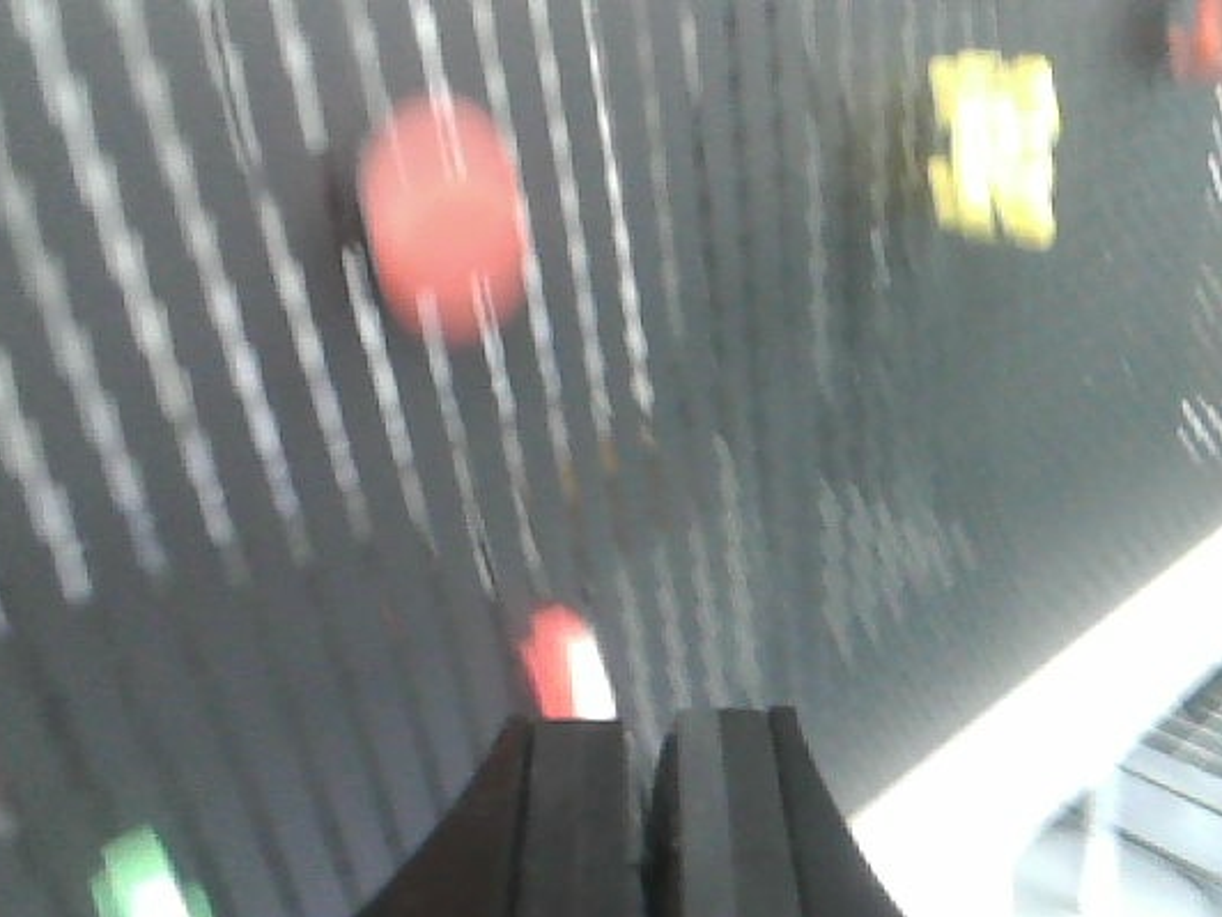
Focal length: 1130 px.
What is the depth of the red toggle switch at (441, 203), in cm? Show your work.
Physical size ~ 6.0 cm
Edges: (422, 97), (466, 339)
Apparent size = sqrt((466 - 422)**2 + (339 - 97)**2) = 246 px
Distance from the camera = focal length * physical size / apparent size = 1130 * 6.0 / 246 = 27.6 cm
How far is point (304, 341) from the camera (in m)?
0.271
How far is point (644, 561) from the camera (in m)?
0.371
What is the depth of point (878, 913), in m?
0.081
